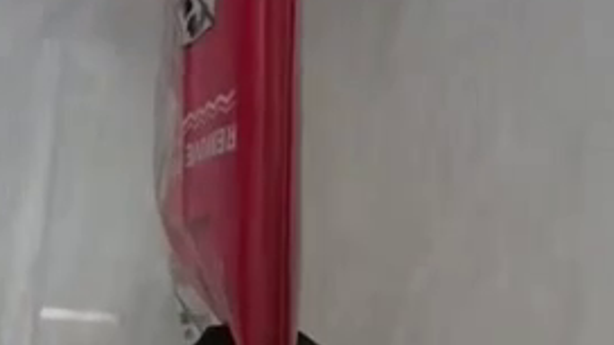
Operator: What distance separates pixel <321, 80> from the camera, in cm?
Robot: 20.9
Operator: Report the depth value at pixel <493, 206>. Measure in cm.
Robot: 21.0
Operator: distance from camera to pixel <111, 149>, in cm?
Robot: 19.5
